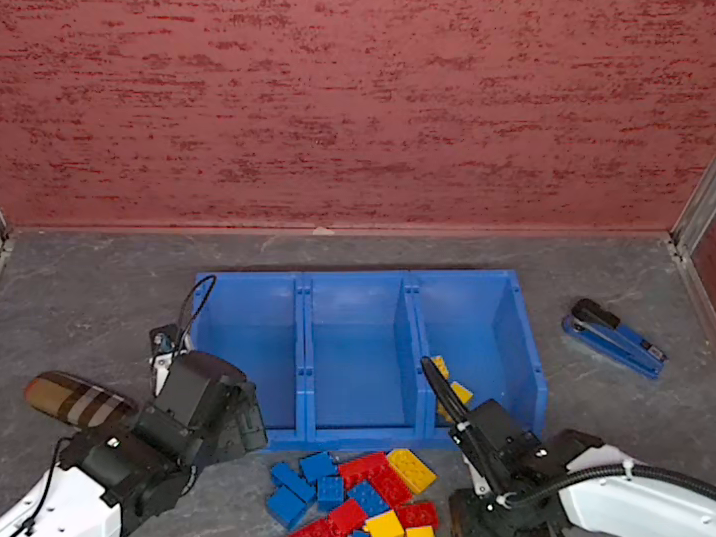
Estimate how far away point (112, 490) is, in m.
0.540
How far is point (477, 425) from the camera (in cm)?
73.3
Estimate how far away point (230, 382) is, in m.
0.625
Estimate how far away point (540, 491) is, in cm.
65.2
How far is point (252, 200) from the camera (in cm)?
123.0
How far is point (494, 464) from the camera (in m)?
0.711
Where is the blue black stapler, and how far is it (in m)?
(598, 329), 1.076 m
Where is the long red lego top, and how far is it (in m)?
(378, 470), 0.945 m
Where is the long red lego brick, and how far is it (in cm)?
(352, 516), 91.2 cm
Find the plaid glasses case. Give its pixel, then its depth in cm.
(68, 399), 99.0 cm
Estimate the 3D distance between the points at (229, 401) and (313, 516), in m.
0.350
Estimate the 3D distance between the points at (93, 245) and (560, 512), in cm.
88.6
